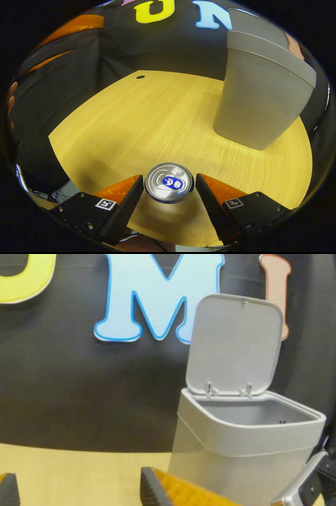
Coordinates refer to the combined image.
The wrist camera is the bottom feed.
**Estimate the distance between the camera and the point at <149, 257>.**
0.71 m.

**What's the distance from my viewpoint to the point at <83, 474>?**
0.64 m.

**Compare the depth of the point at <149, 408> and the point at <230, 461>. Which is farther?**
The point at <149, 408>.

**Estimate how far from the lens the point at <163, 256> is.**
0.74 m.

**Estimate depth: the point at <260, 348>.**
0.57 m.

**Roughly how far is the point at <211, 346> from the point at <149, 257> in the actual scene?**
0.40 m.

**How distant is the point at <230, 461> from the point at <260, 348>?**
0.31 m.

